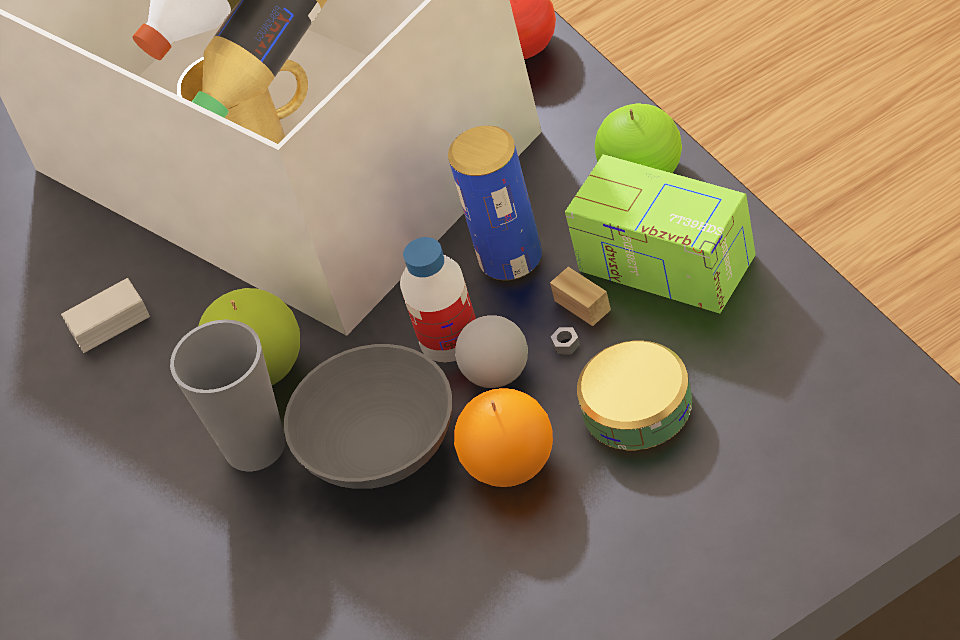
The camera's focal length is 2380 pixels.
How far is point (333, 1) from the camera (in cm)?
210.5
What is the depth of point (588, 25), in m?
3.42
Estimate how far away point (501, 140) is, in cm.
184.9
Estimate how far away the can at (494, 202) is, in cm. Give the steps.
Real size ≈ 5.1 cm
Endpoints: (464, 211), (527, 194)
Apparent size = sqrt((527 - 464)^2 + (211 - 194)^2) = 65 px
Distance from the camera = focal length * real size / apparent size = 2380 * 5.1 / 65 = 186.7 cm
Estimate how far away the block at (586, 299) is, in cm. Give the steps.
Real size ≈ 5.0 cm
Endpoints: (555, 279), (606, 313)
Apparent size = sqrt((606 - 555)^2 + (313 - 279)^2) = 61 px
Distance from the camera = focal length * real size / apparent size = 2380 * 5.0 / 61 = 195.1 cm
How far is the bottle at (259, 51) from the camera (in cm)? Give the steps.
Real size ≈ 6.0 cm
Endpoints: (221, 25), (281, 66)
Apparent size = sqrt((281 - 221)^2 + (66 - 25)^2) = 73 px
Distance from the camera = focal length * real size / apparent size = 2380 * 6.0 / 73 = 195.6 cm
